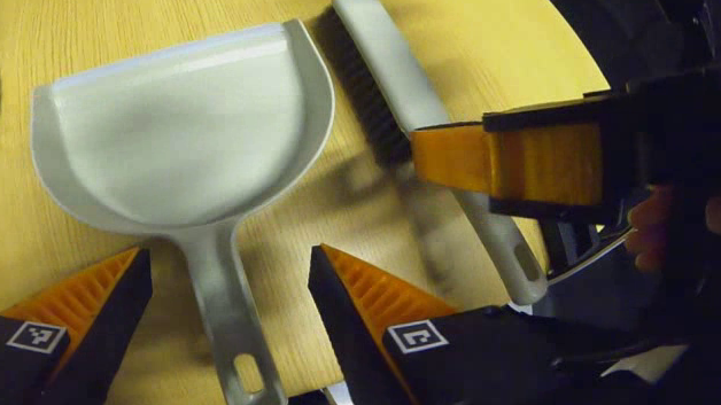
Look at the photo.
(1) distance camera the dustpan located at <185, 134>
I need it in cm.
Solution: 18.6 cm.
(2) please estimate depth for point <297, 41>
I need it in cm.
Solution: 20.2 cm.
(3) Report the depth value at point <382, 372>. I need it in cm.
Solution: 8.3 cm.
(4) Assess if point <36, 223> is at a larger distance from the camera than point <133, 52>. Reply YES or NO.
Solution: NO.
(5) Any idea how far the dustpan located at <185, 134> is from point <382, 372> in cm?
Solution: 17.4 cm.
